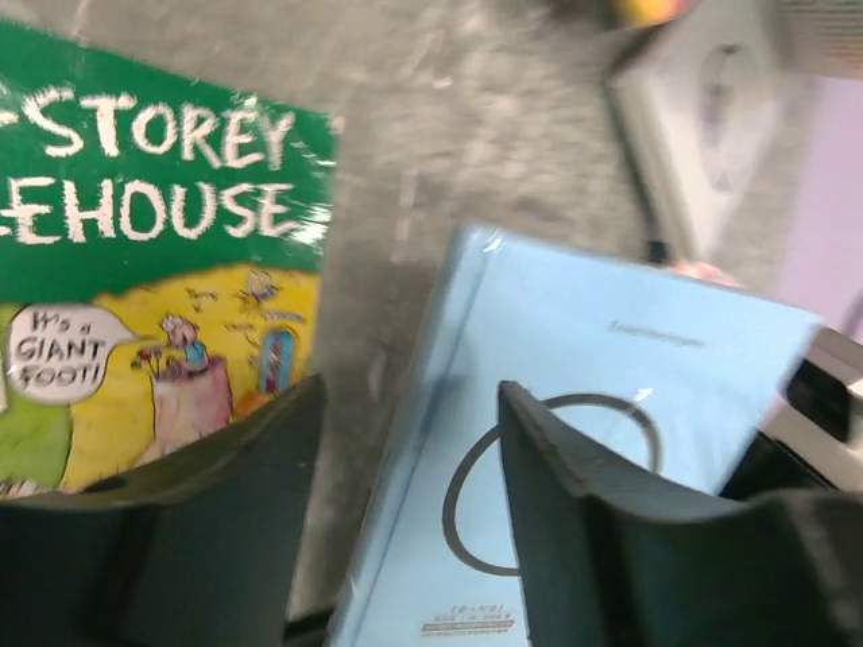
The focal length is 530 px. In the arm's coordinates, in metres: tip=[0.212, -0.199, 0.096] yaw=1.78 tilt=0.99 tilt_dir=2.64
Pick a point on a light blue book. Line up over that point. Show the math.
Light blue book: pixel (664, 364)
Going straight down, the gripper lands at: (303, 352)
Offset right in the picture ≈ 0.088 m
Offset up in the picture ≈ -0.001 m
Picture right, in the arm's axes = (cos(yaw), sin(yaw)) = (cos(1.78), sin(1.78)) = (-0.208, 0.978)
Picture up, in the arm's axes = (-sin(yaw), cos(yaw)) = (-0.978, -0.208)
Move = offset right * picture right + offset up * picture up = 0.088 * (-0.208, 0.978) + (-0.001) * (-0.978, -0.208) = (-0.017, 0.086) m
Goal = tip + move = (0.212, -0.199) + (-0.017, 0.086) = (0.195, -0.113) m
Length of the move = sqrt((-0.017)^2 + 0.086^2) = 0.088 m
Already lined up (within 0.02 m)? 0.088 >= 0.02, so no
